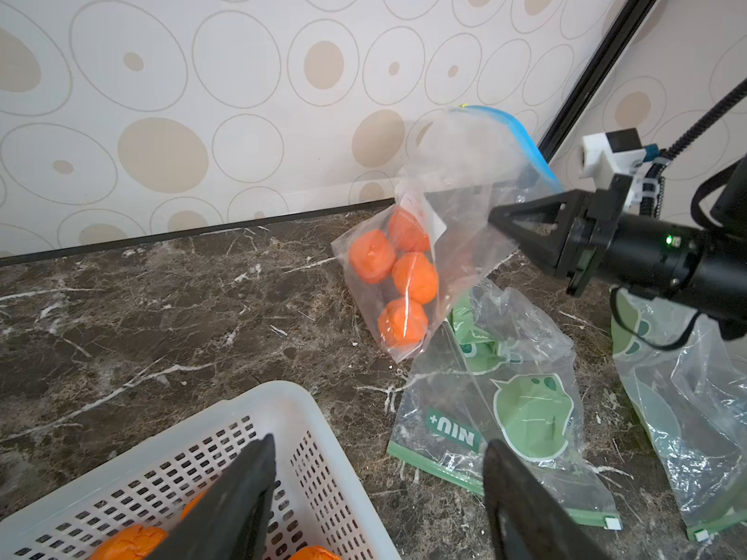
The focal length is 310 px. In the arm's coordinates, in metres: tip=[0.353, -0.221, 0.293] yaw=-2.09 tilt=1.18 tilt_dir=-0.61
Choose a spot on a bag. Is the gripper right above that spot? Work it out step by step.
Bag: at (492, 376)
Spot straight below the gripper: (322, 524)
Offset right in the image ≈ 0.224 m
Offset up in the image ≈ 0.162 m
Image right, in the arm's axes = (cos(yaw), sin(yaw)) = (cos(-2.09), sin(-2.09)) = (-0.496, -0.868)
Image up, in the arm's axes = (-sin(yaw), cos(yaw)) = (0.868, -0.496)
Move = offset right × image right + offset up × image up = 0.224 × (-0.496, -0.868) + 0.162 × (0.868, -0.496) = (0.030, -0.275) m
Target = tip + move = (0.353, -0.221) + (0.030, -0.275) = (0.383, -0.496) m
Length of the move = √(0.030² + (-0.275)²) = 0.277 m
Lined up (within 0.02 m)? 0.277 ≥ 0.02, so no
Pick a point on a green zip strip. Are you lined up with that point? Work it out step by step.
Green zip strip: at (591, 518)
Spot straight below the gripper: (322, 524)
Offset right in the image ≈ 0.311 m
Offset up in the image ≈ 0.010 m
Image right, in the arm's axes = (cos(yaw), sin(yaw)) = (cos(-2.09), sin(-2.09)) = (-0.496, -0.868)
Image up, in the arm's axes = (-sin(yaw), cos(yaw)) = (0.868, -0.496)
Move = offset right × image right + offset up × image up = 0.311 × (-0.496, -0.868) + 0.010 × (0.868, -0.496) = (-0.146, -0.275) m
Target = tip + move = (0.353, -0.221) + (-0.146, -0.275) = (0.207, -0.496) m
Length of the move = √((-0.146)² + (-0.275)²) = 0.311 m
Lined up (within 0.02 m)? 0.311 ≥ 0.02, so no
